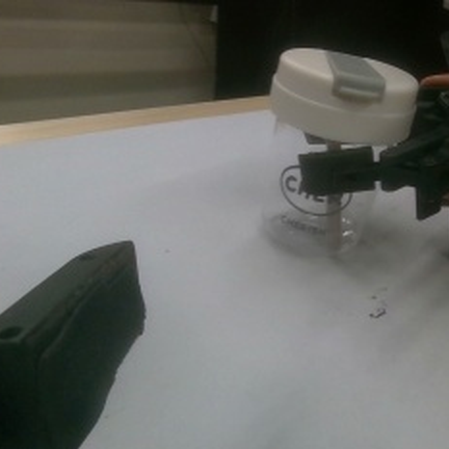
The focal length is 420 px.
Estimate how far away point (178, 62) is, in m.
1.709
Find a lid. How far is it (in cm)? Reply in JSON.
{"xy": [342, 95], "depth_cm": 20.1}
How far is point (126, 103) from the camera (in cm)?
164.1
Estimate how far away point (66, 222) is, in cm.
26.3
